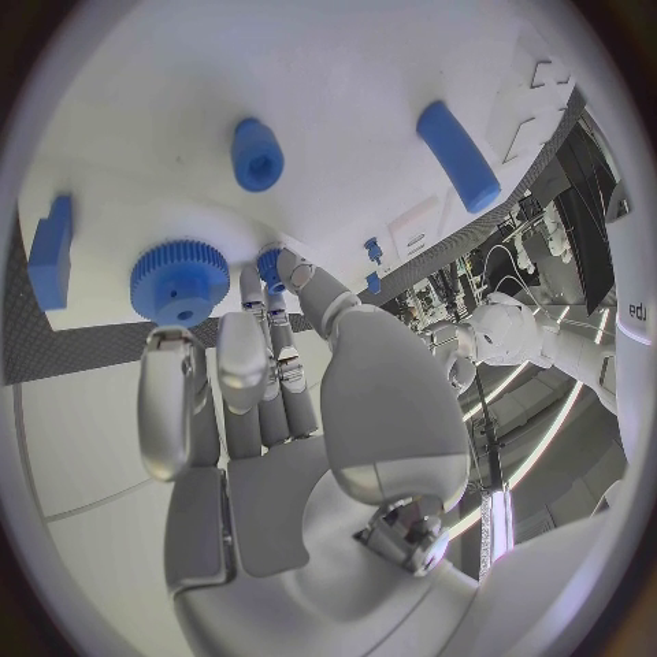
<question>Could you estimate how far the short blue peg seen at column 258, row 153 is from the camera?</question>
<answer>About 3.5cm</answer>
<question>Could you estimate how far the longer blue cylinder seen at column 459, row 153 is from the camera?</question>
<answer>About 4.7cm</answer>
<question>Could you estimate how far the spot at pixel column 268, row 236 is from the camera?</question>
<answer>About 10.7cm</answer>
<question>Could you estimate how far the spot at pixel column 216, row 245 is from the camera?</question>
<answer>About 9.1cm</answer>
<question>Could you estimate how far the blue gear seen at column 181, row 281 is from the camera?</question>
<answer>About 7.9cm</answer>
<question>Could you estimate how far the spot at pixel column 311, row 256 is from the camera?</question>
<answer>About 14.9cm</answer>
